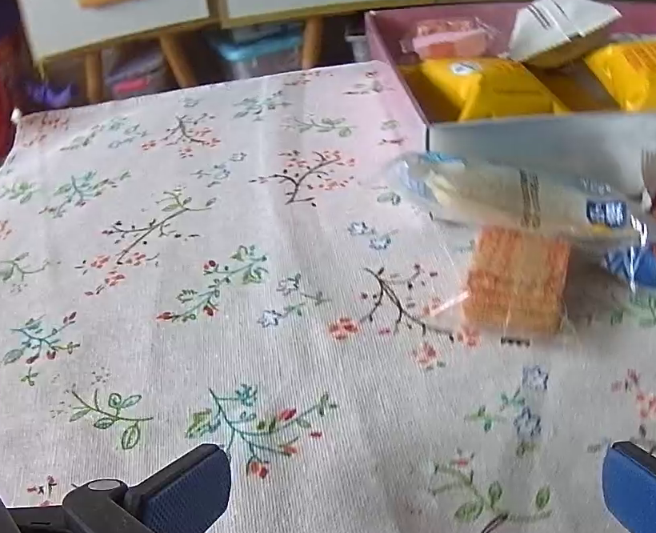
straight-line distance the tablecloth at pixel <136, 273> to the long pale packet at pixel <521, 202> ... 16.8 centimetres
the surface at <282, 58> vs the tablecloth at pixel <136, 273> nearer ... The tablecloth at pixel <136, 273>
depth to the long pale packet at pixel <521, 202> ... 20.5 centimetres
Distance (the surface at <363, 4>, the pink-lined box at pixel <626, 128>) ... 93.2 centimetres
